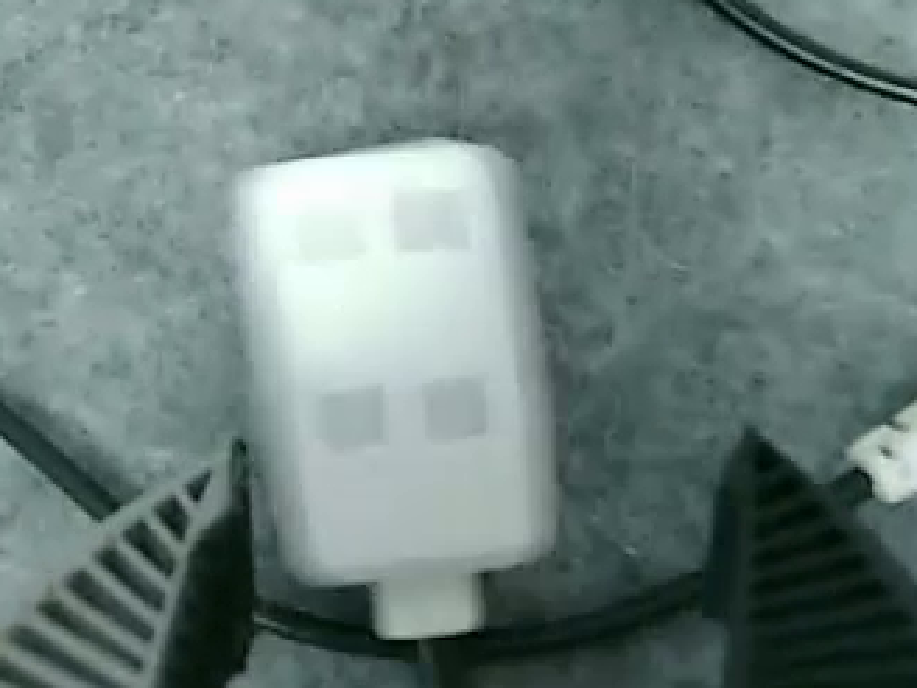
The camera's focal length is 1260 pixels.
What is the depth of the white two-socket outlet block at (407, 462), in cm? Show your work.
Physical size ~ 5.9 cm
Opposite edges: (365, 152), (432, 637)
Size in the image = sqrt((432 - 365)**2 + (637 - 152)**2) = 490 px
Distance from the camera = focal length * physical size / size in the image = 1260 * 5.9 / 490 = 15.2 cm
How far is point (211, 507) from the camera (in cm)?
11.2
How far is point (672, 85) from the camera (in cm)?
17.6
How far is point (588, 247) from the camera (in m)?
0.17
